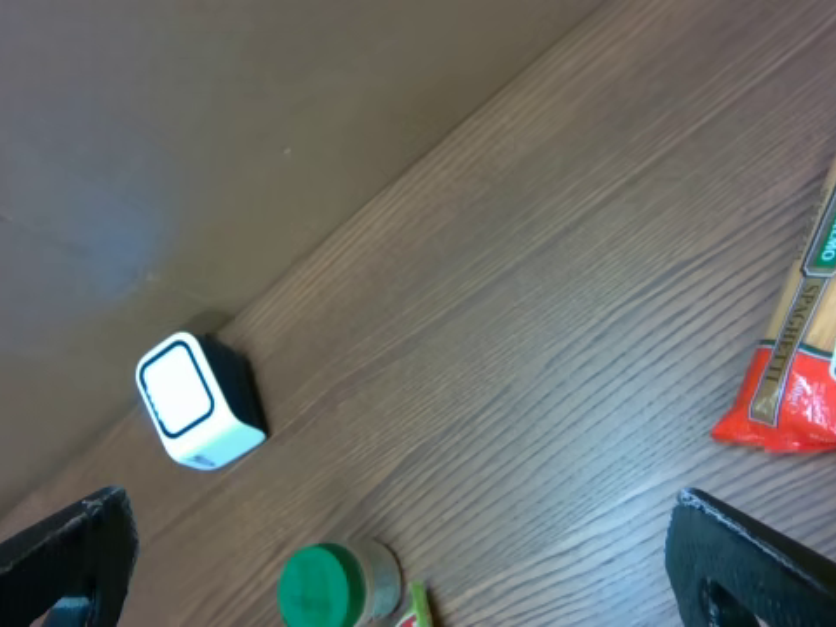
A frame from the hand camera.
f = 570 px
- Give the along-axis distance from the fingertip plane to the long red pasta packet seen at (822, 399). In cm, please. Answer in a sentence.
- Depth-wise, along the approach, the long red pasta packet seen at (822, 399) lies in front of the fingers by 21.1 cm.
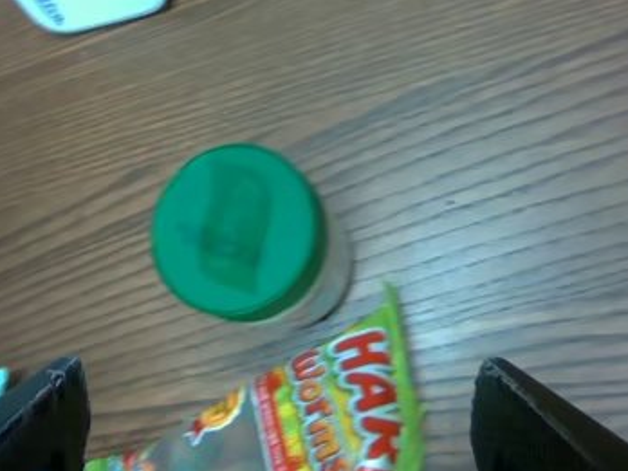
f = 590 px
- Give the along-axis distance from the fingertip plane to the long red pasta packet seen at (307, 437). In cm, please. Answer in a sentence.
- Depth-wise, along the approach, the long red pasta packet seen at (307, 437) lies in front of the fingers by 8.5 cm.
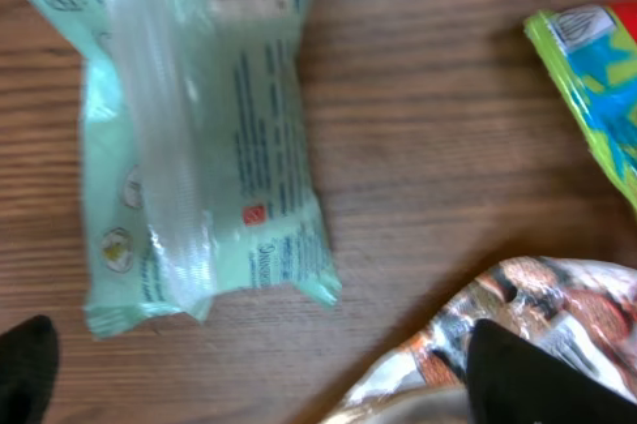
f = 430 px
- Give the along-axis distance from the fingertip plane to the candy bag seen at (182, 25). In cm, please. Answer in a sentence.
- Depth-wise, along the approach, the candy bag seen at (182, 25) lies in front of the fingers by 1.9 cm.
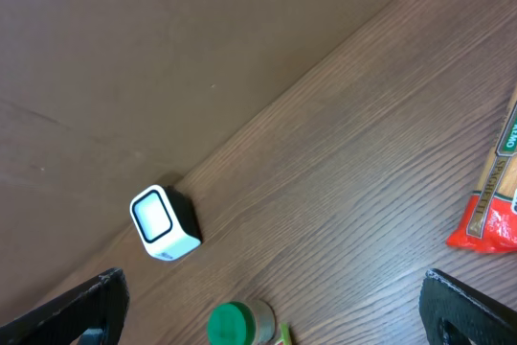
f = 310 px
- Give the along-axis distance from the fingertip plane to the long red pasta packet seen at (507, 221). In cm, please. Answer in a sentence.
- Depth-wise, along the approach, the long red pasta packet seen at (507, 221) lies in front of the fingers by 21.0 cm.
